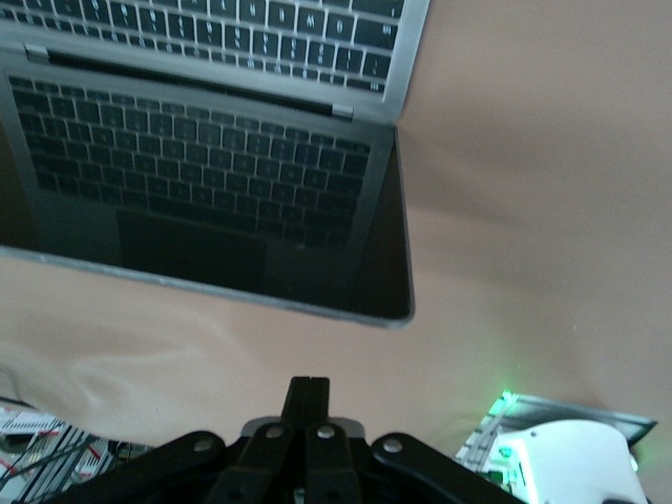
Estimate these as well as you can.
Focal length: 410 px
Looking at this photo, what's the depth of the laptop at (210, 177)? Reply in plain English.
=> From where the picture was taken, the laptop at (210, 177) is about 22.5 centimeters away.
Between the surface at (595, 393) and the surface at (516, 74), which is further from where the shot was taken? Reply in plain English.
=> Comparing how far the surface at (516, 74) and the surface at (595, 393) are from the camera, the farther is the surface at (595, 393).
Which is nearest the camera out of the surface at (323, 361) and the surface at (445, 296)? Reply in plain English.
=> For the surface at (323, 361) versus the surface at (445, 296), closer to the camera is the surface at (445, 296).
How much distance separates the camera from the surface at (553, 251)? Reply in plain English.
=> From the viewpoint of this photo, the surface at (553, 251) is 35.9 centimeters away.
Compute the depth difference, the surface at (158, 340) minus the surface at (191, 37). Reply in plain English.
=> Taking the surface at (191, 37) as the reference, the surface at (158, 340) is farther away by 20.7 centimeters.
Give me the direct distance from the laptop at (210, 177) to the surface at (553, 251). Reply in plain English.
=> The estimated distance from the surface at (553, 251) to the laptop at (210, 177) is 29.8 centimeters.
